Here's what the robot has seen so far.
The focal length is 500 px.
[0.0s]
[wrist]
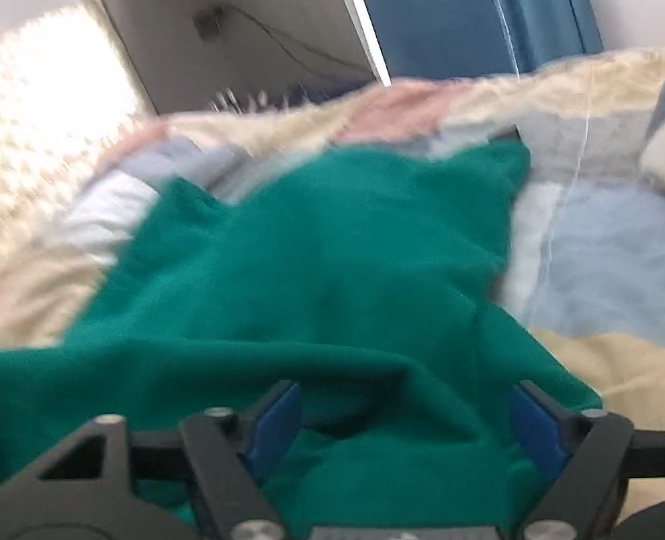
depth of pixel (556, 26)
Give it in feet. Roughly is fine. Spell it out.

Six feet.

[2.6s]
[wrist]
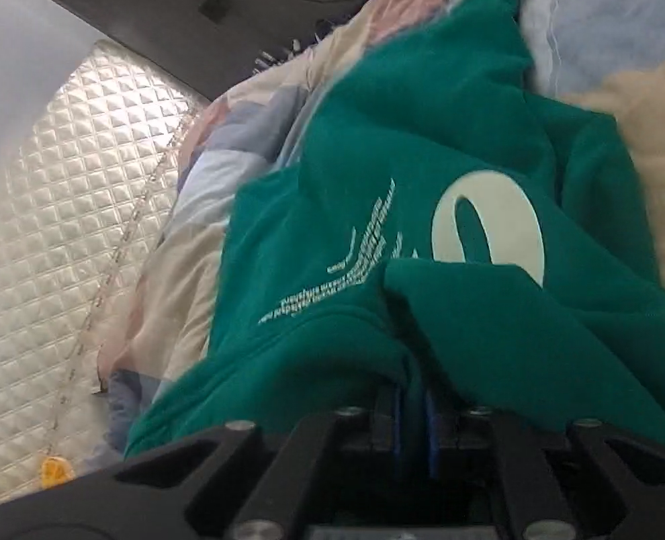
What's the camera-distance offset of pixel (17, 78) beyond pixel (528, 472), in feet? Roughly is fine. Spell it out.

Four feet.

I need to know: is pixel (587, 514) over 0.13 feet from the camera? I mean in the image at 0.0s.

Yes.

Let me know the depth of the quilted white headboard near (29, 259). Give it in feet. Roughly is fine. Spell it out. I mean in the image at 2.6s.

Three feet.

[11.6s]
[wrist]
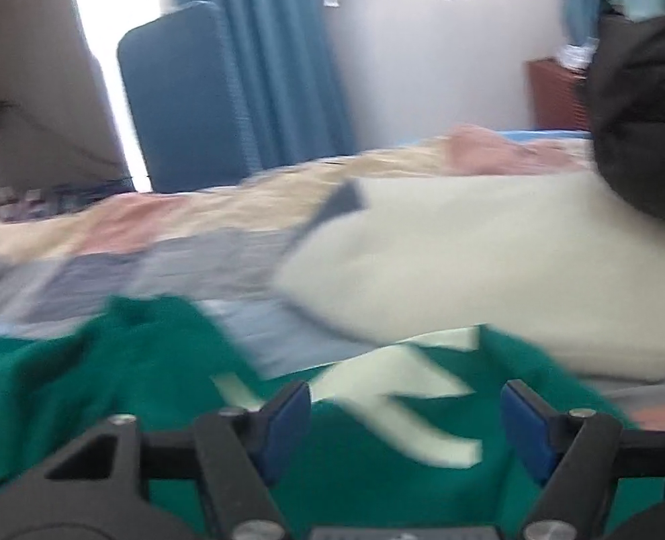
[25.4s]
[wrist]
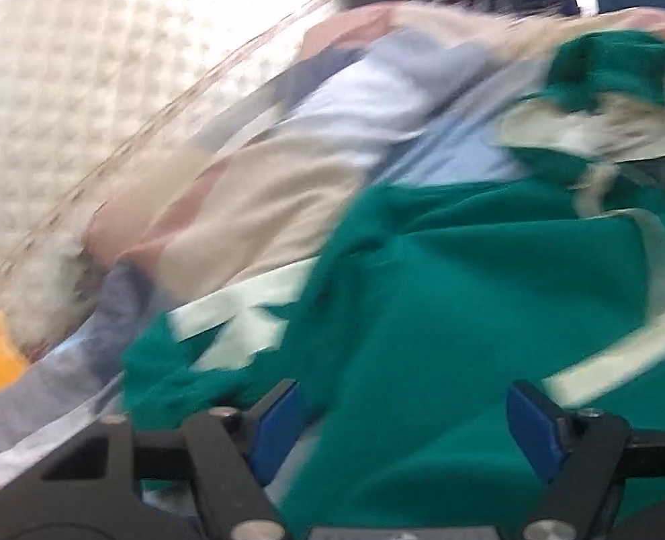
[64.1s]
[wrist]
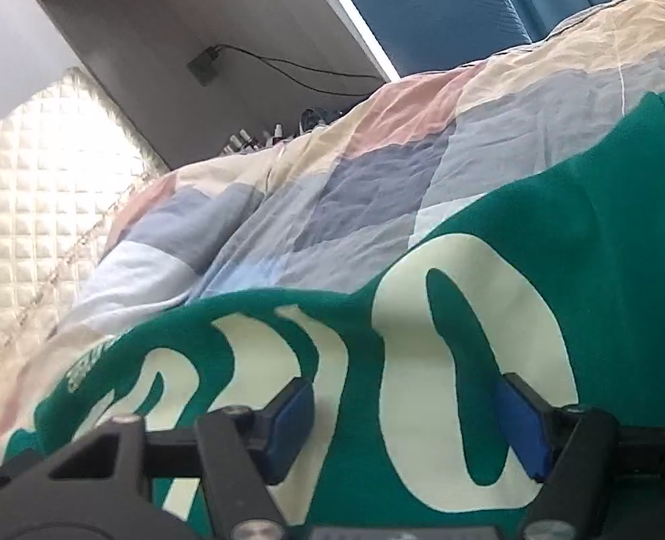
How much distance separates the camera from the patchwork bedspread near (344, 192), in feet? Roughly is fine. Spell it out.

Two feet.

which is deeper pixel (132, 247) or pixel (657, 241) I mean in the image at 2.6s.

Pixel (132, 247).

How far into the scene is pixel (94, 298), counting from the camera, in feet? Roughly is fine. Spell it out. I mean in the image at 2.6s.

Four feet.

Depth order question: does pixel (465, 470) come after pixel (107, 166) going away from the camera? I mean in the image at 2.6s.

No.

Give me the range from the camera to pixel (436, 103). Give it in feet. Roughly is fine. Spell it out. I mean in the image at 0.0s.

Two feet.

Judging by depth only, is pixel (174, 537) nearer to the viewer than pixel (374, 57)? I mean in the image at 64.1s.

Yes.

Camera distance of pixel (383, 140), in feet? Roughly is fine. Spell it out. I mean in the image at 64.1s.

Two feet.

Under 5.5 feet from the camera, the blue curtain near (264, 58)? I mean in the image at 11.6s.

No.

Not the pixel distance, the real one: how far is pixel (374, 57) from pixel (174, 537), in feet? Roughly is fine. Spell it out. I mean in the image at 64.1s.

Five feet.

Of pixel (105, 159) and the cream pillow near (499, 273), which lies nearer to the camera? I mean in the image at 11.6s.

The cream pillow near (499, 273).

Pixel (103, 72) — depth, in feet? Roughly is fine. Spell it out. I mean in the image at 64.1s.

Four feet.

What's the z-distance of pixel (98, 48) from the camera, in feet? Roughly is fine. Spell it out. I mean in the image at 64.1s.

Four feet.

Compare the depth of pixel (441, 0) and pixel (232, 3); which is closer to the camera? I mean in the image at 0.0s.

Pixel (441, 0).

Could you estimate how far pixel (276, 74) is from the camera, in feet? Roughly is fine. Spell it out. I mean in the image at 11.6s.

Seven feet.

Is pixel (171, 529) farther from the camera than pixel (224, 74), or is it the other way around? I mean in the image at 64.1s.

Pixel (224, 74).

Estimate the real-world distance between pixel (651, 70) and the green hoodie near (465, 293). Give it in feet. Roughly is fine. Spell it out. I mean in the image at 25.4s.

One foot.

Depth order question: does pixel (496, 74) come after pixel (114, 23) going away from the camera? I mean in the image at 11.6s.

Yes.

